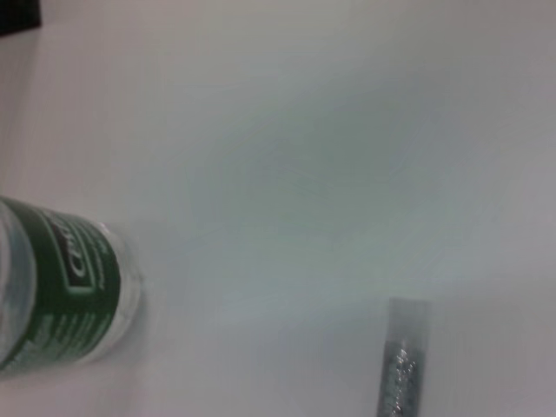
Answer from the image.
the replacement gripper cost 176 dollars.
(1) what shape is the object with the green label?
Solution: roughly cylindrical
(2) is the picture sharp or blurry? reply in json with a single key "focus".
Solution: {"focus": "blurry"}
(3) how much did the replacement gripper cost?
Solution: 176 dollars
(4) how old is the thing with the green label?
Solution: the photo can't show how old it is, so i can't tell.
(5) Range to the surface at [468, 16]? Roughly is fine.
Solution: 9 inches
